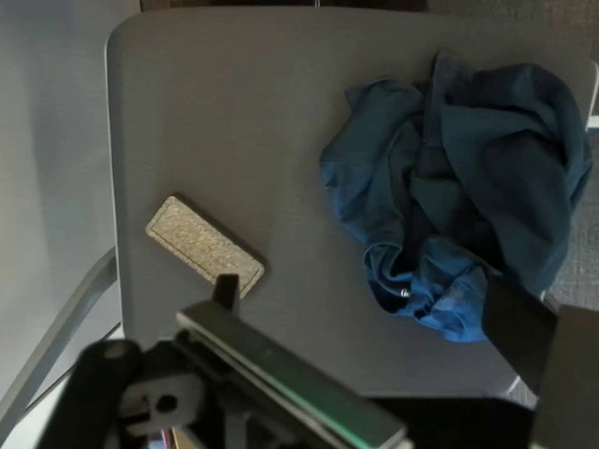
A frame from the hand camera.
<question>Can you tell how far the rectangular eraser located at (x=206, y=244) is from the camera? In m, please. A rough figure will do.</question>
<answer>0.48 meters</answer>
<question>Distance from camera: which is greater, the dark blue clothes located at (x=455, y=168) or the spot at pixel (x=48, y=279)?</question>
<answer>The spot at pixel (x=48, y=279)</answer>
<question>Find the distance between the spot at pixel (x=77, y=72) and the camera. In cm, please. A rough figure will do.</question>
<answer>78 centimeters</answer>
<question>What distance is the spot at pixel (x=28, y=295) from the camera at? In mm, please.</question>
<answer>628 millimeters</answer>
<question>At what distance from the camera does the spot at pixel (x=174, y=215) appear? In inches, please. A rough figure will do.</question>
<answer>19 inches</answer>
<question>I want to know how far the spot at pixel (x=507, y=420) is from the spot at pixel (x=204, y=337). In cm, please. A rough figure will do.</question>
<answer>6 centimeters</answer>
